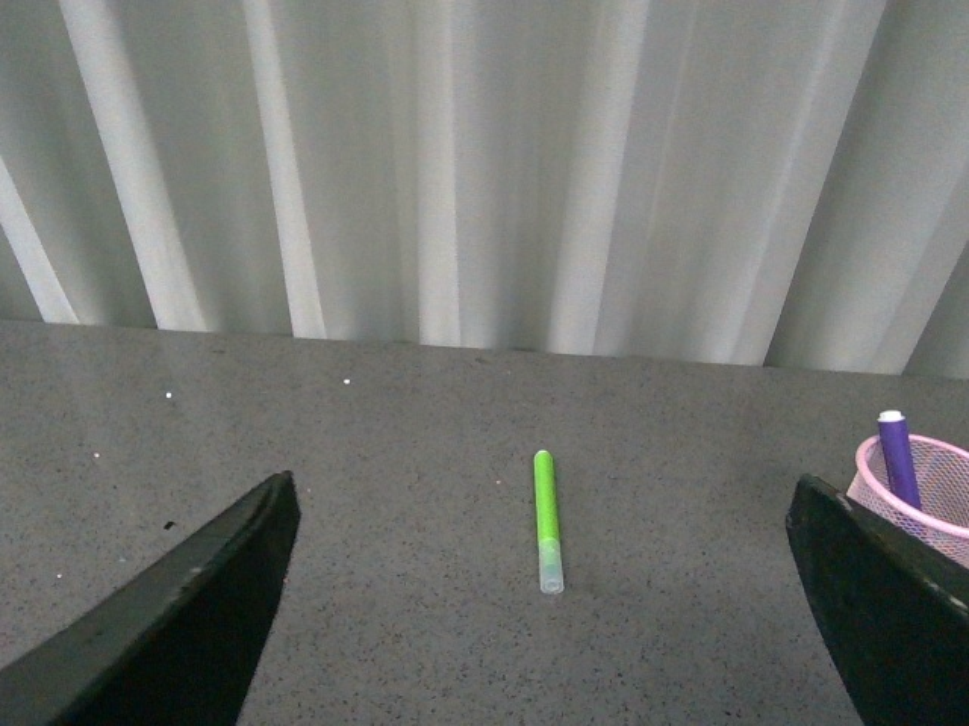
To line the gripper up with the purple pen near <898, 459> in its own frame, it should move 0.261 m to the right and 0.174 m down.
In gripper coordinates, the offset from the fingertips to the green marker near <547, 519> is 0.038 m to the right, 0.248 m down and 0.254 m forward.
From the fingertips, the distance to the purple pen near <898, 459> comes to 0.389 m.
